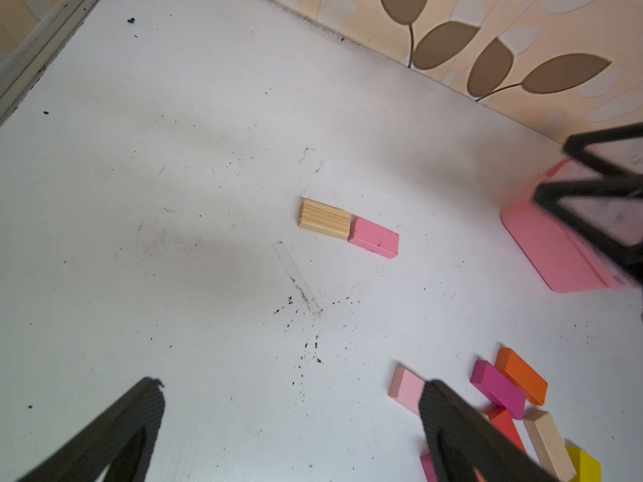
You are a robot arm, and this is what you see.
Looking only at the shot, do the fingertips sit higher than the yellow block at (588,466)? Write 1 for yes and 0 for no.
1
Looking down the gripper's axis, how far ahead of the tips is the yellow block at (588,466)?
about 9.9 cm
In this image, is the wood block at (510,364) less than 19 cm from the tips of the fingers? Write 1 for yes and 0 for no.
0
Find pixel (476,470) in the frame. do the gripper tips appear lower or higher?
higher
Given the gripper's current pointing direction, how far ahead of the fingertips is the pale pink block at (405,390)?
about 11.5 cm
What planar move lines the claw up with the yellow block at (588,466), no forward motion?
33.3 cm right, 26.1 cm down
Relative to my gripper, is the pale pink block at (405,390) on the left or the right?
right
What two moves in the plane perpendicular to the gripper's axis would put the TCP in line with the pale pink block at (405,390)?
11.3 cm right, 16.1 cm down
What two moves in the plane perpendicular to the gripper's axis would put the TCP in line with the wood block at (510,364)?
25.7 cm right, 17.8 cm down
